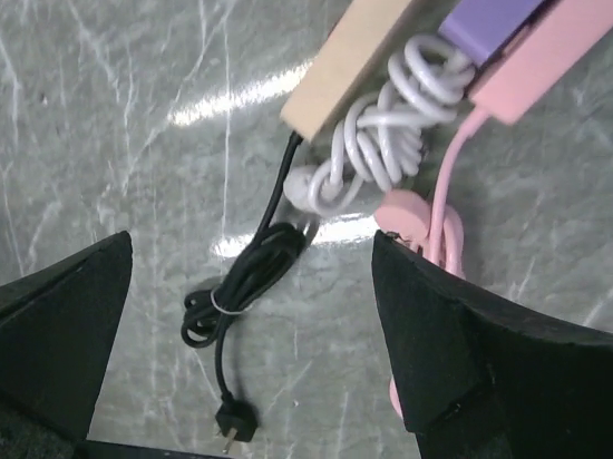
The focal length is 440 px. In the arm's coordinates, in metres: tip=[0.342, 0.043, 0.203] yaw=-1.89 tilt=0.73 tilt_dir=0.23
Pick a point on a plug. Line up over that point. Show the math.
Plug: pixel (237, 422)
Going straight down, the gripper lands at: (357, 161)
Offset right in the image ≈ -0.108 m
Offset up in the image ≈ -0.269 m
Image right, in the arm's axes = (cos(yaw), sin(yaw)) = (cos(-1.89), sin(-1.89)) = (-0.314, -0.949)
Image up, in the arm's axes = (-sin(yaw), cos(yaw)) = (0.949, -0.314)
Move = offset right * image right + offset up * image up = -0.108 * (-0.314, -0.949) + (-0.269) * (0.949, -0.314) = (-0.221, 0.187) m
Goal = tip + move = (0.342, 0.043) + (-0.221, 0.187) = (0.121, 0.230) m
Length of the move = sqrt((-0.221)^2 + 0.187^2) = 0.289 m
Already lined up (within 0.02 m)? 0.289 >= 0.02, so no
